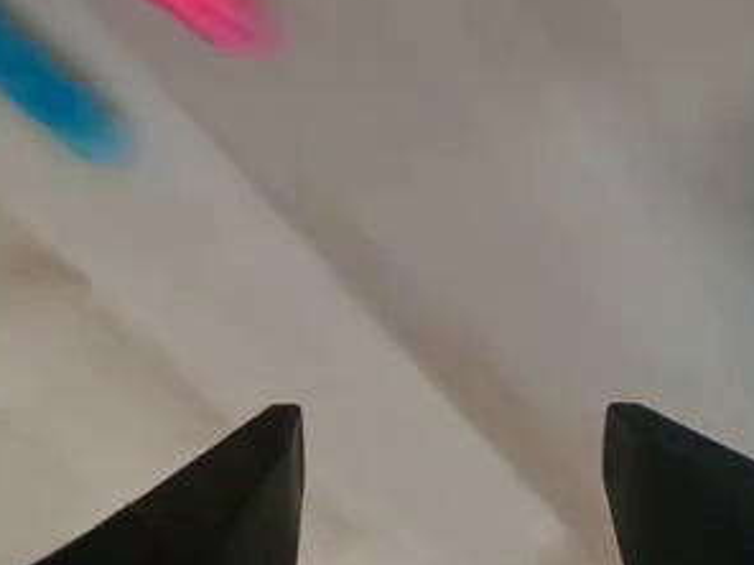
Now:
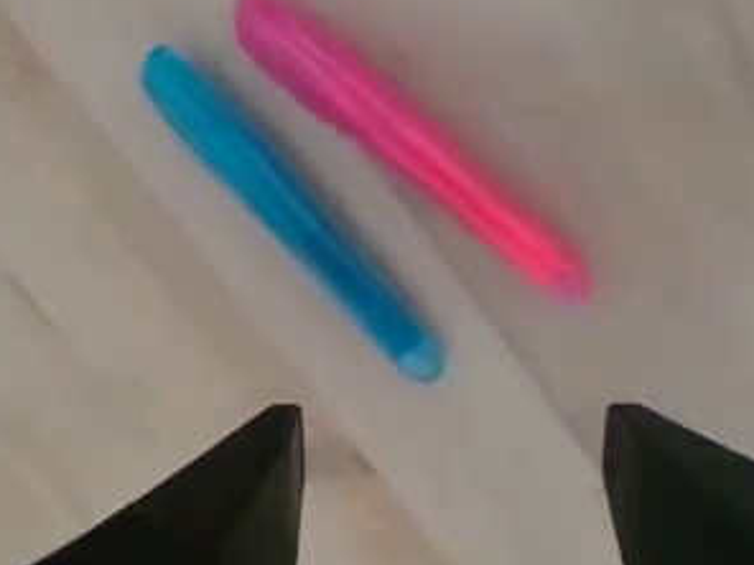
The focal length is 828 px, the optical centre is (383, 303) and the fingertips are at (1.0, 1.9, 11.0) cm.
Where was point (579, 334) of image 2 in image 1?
[262, 86]
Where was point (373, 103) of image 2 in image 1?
out of view
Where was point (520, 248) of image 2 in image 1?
out of view
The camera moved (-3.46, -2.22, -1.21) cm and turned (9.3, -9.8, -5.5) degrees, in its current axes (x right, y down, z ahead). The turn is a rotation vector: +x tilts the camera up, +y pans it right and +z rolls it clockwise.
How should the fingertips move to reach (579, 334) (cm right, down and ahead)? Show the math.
In image 1: (262, 86)
Lens distortion: small
Corrected for the turn = (262, 86) rotated by (-9.3, 9.8, 5.5) degrees = (420, 223)
Shift in x = 420 - 579 = -159 px
Pixels from centre = 420 - 383 = 37 px
Depth = (focal length × move right - pixels from centre × move ahead) / shift = (828 × (-3.46) - 37 × (-1.21)) / (-159) = (-2864.88 - (-44.77)) / (-159) = -2820.11 / (-159) = 17.7 cm
Right of the camera = (x - centre x) × depth / focal length = (579 - 383) × 17.7 / 828 = 4.2 cm
Down from the camera = (y - centre y) × depth / focal length = (334 - 303) × 17.7 / 828 = 0.7 cm
From the fingertips = (right, down, depth) - fingertips = (4.2, 0.7, 17.7) - (1.0, 1.9, 11.0) = (3.2, -1.2, 6.7) cm
Between the fingers? no
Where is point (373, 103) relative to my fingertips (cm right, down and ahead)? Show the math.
In image 1: out of view, so can't triangulate
Depth by eye ≈ 15.8 cm
Right of the camera = (x - centre x) × depth / focal length = (373 - 383) × 15.8 / 828 = -0.2 cm
Down from the camera = (y - centre y) × depth / focal length = (103 - 303) × 15.8 / 828 = -3.8 cm
From the fingertips = (right, down, depth) - fingertips = (-0.2, -3.8, 15.8) - (1.0, 1.9, 11.0) = (-1.2, -5.7, 4.8) cm
Between the fingers? no
